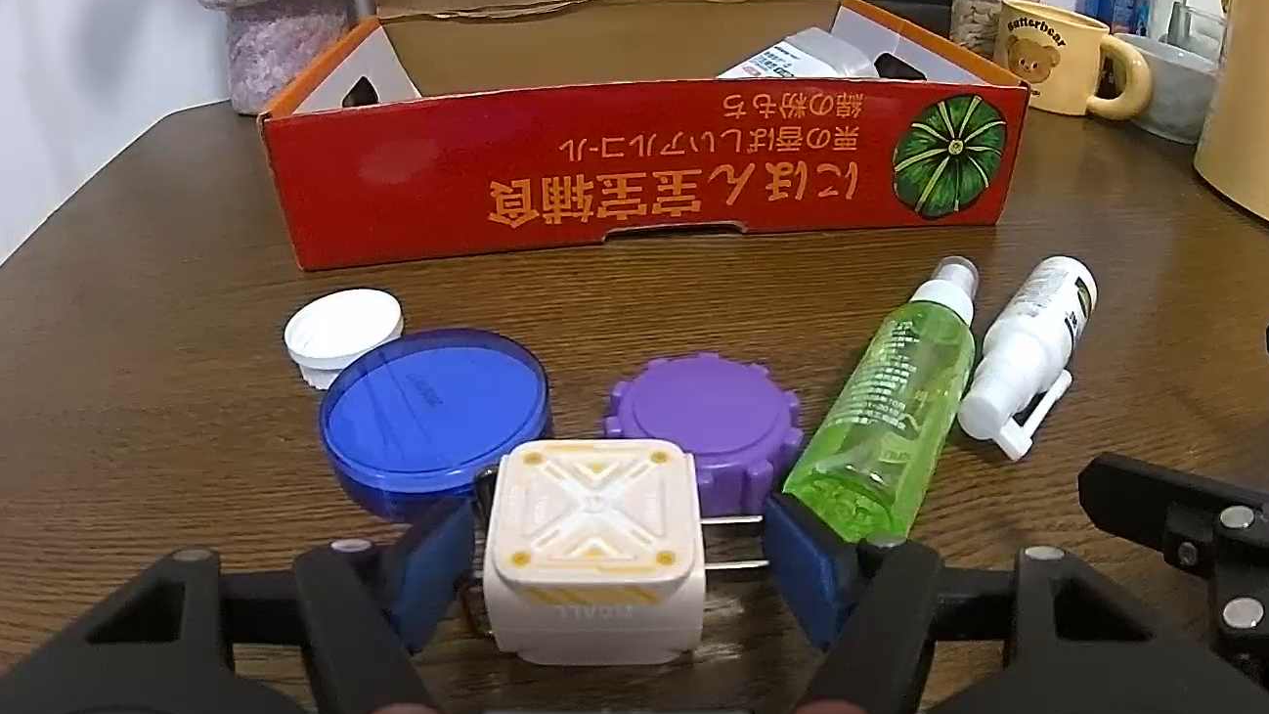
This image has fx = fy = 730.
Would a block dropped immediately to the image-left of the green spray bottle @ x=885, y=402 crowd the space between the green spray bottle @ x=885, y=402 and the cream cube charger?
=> Yes
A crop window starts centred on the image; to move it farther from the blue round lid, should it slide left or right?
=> Right
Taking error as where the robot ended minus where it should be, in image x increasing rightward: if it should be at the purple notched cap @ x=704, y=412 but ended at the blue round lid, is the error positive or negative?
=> Negative
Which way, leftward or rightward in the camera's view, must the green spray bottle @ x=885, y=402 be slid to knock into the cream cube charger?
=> Leftward
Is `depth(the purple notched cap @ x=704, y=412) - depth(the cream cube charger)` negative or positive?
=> Positive
